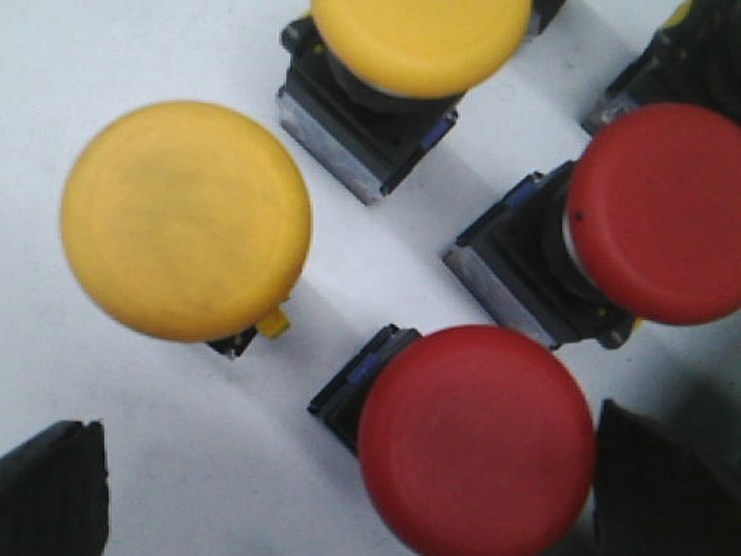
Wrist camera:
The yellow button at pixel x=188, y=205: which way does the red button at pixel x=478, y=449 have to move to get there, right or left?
left
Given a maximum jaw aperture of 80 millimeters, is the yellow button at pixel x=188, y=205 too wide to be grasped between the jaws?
no
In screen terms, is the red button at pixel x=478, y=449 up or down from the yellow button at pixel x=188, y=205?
down
